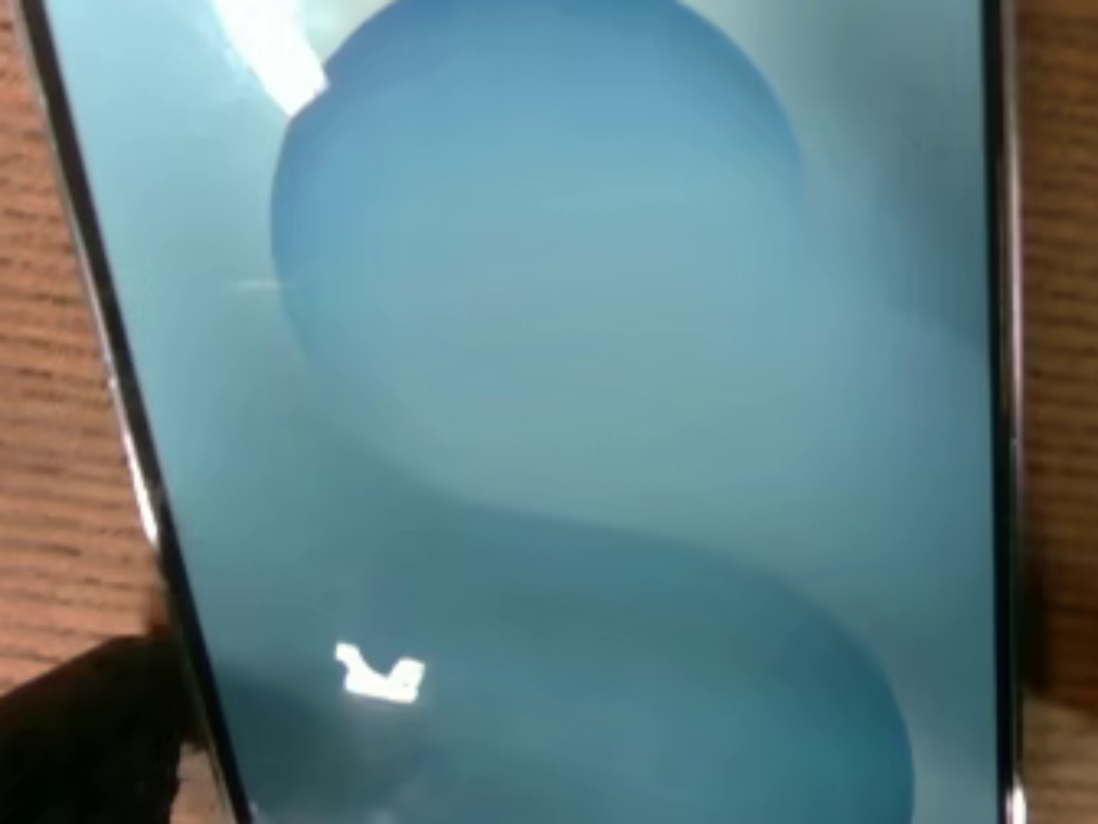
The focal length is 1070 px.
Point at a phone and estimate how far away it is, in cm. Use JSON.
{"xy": [514, 11], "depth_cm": 8.3}
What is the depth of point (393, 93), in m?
0.084
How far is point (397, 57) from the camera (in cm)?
8.3
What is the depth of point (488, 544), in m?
0.094
